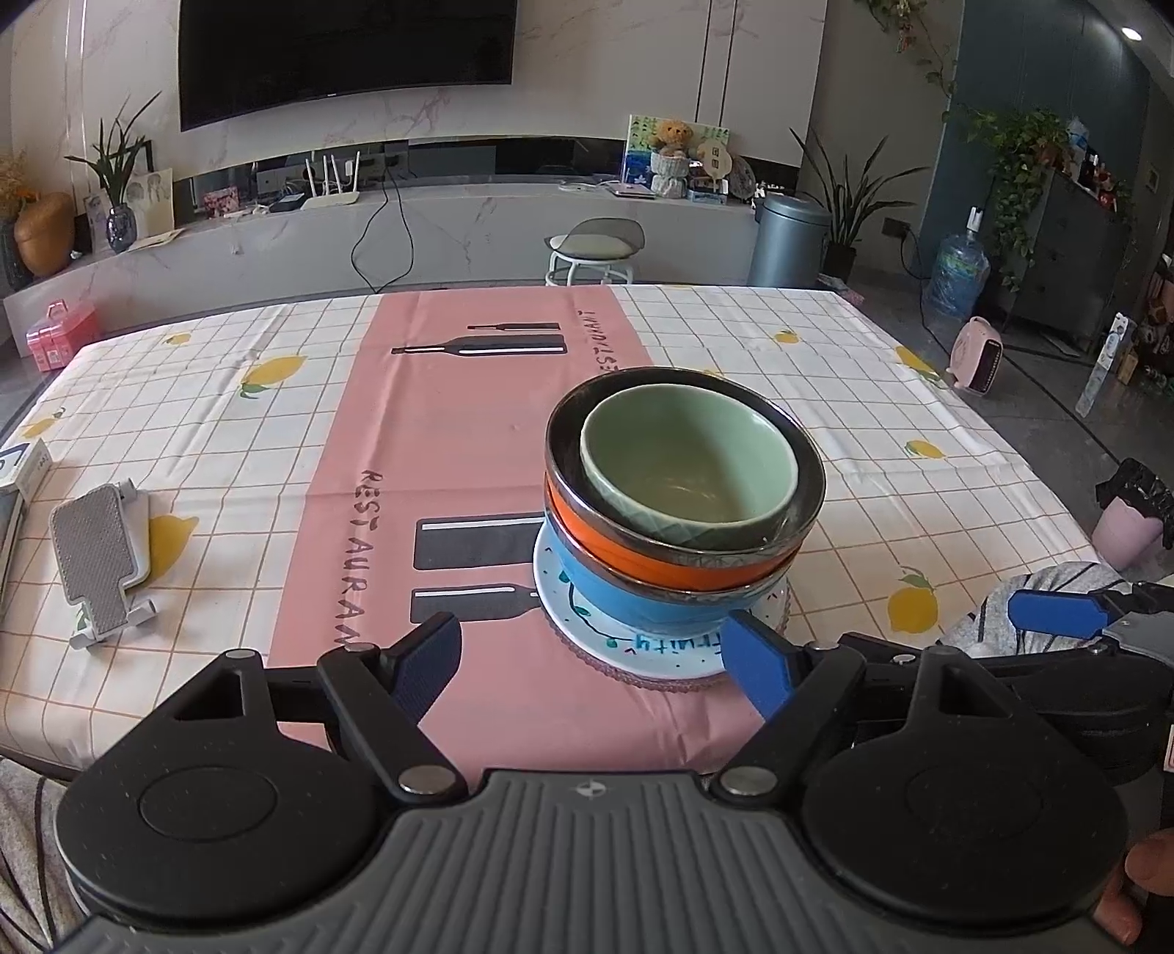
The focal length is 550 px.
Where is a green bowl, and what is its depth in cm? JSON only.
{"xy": [687, 465], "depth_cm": 26.9}
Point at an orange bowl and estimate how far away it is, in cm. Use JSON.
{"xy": [625, 561], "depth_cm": 21.1}
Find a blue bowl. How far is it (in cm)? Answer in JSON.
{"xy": [674, 614], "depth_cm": 22.5}
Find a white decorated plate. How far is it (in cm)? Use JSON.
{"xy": [621, 647], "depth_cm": 27.0}
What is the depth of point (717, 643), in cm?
27.7
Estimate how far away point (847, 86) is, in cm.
161.8
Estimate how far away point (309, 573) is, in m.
0.305
